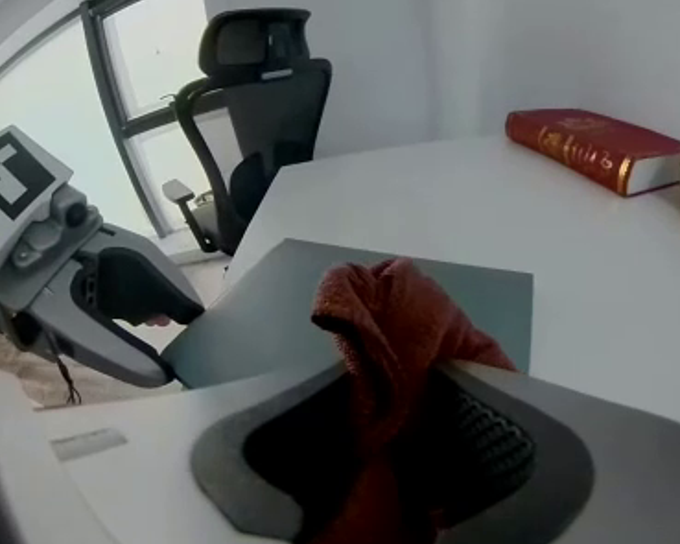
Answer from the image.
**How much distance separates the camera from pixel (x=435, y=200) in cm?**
roughly 29.8 centimeters

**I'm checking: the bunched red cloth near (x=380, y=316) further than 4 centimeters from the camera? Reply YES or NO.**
YES

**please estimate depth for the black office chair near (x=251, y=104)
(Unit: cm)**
roughly 74.5 centimeters

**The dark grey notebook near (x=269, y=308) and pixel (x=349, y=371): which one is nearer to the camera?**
pixel (x=349, y=371)

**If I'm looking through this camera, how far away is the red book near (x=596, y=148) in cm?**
roughly 22.7 centimeters

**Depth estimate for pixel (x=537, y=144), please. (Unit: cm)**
roughly 33.6 centimeters

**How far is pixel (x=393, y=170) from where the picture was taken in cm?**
roughly 39.1 centimeters

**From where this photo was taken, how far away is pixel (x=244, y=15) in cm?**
roughly 50.8 centimeters

